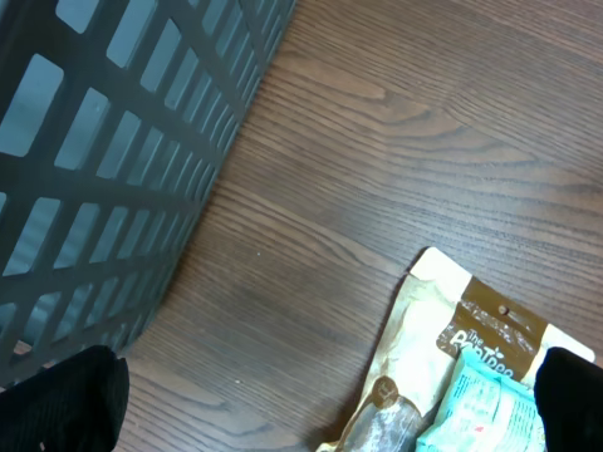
* **lateral move to align with the grey slatted basket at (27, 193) (metres; positive means left):** 0.087
* **lateral move to align with the snack bag at (454, 315) (metres; count left as positive):** -0.104
* **the grey slatted basket height off gripper centerline, wrist view (metres; positive means up):** 0.028
